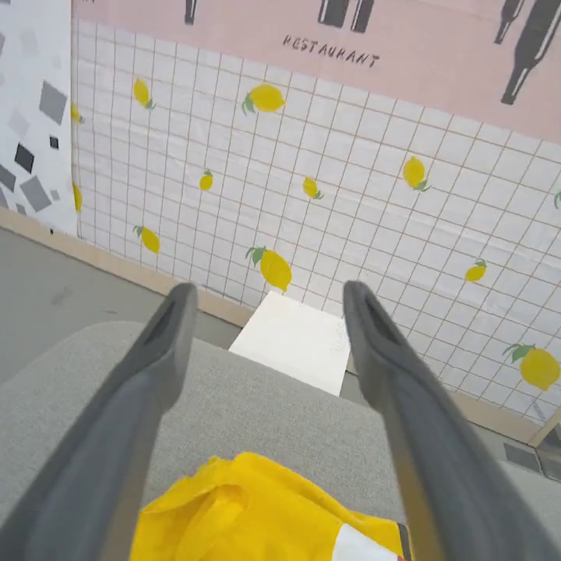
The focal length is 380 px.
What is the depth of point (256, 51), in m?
0.698
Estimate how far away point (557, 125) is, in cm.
59.2
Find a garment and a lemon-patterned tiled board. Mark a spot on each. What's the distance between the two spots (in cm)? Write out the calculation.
Garment: pixel (240, 513), depth: about 23.2 cm
Lemon-patterned tiled board: pixel (305, 184), depth: about 77.0 cm
Offset across the image: about 33.7 cm
Depth offset = 77.0 - 23.2 = 53.8 cm
Distance = sqrt(offset across the image^2 + depth offset^2) = sqrt(33.7^2 + 53.8^2) = 63.5 cm
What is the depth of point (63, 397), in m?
0.325
